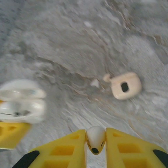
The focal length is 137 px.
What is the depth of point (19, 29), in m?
0.57
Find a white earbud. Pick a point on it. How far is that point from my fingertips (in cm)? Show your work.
Where the fingertips would meet: pixel (96, 135), depth: about 9.3 cm
White earbud: pixel (95, 140), depth: about 8.0 cm
Ahead = object depth - fingertip depth = 8.0 - 9.3 = -1.3 cm
Right of the fingertips: about -0.1 cm
Down from the fingertips: about -0.2 cm
Distance = sqrt(ahead^2 + right^2 + down^2) = sqrt((-1.3)^2 + (-0.1)^2 + (-0.2)^2) = 1.3 cm
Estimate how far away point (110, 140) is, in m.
0.07
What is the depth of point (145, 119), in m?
0.23
